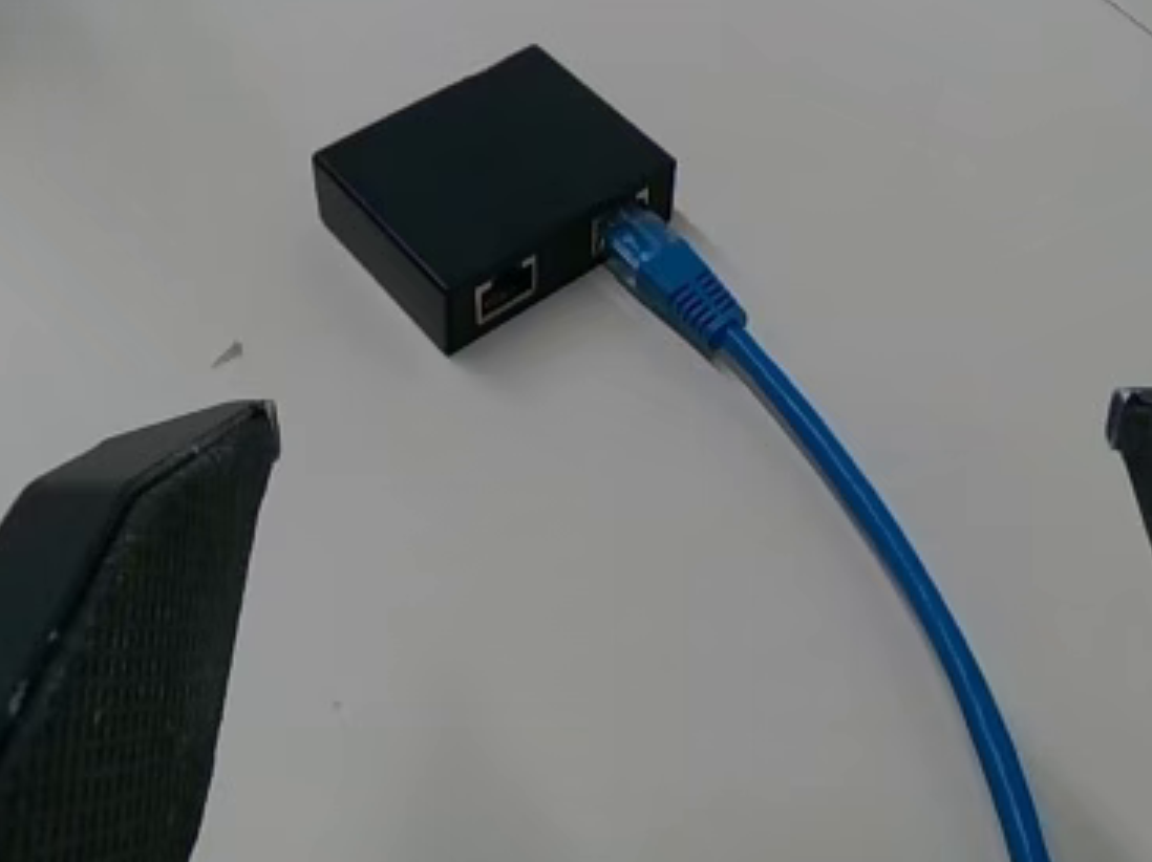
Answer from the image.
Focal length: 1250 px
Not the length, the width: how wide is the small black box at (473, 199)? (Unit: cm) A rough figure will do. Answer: 6 cm, roughly.
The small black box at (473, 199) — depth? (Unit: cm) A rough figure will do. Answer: That's 23 cm.
